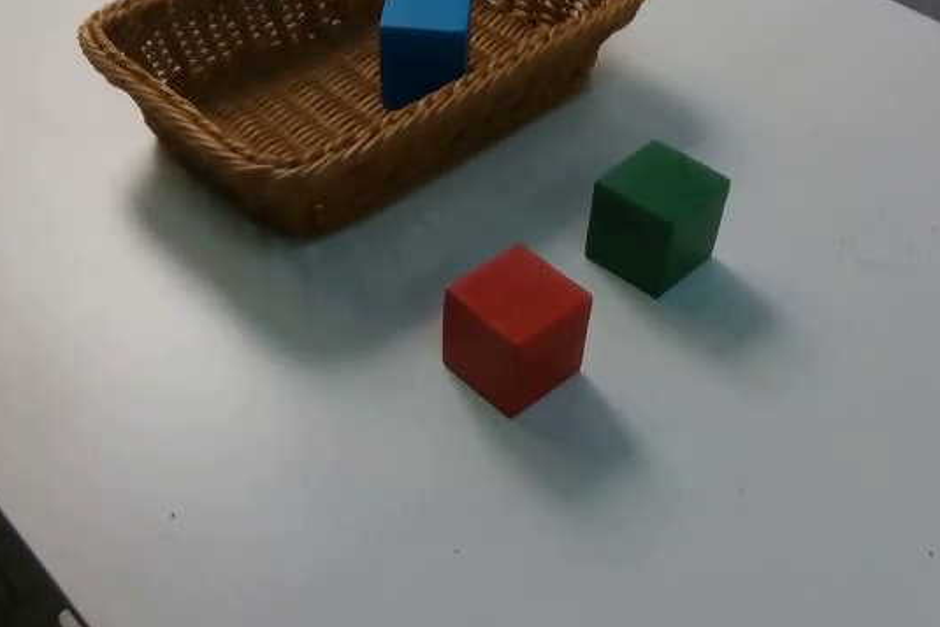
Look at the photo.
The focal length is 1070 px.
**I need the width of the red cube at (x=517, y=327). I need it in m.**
0.074m

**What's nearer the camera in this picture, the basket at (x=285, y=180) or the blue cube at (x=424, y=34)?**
The basket

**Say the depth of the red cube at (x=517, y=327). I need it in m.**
0.471m

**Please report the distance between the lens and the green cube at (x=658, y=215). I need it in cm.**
52.3cm

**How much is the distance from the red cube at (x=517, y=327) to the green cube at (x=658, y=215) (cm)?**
10.7cm

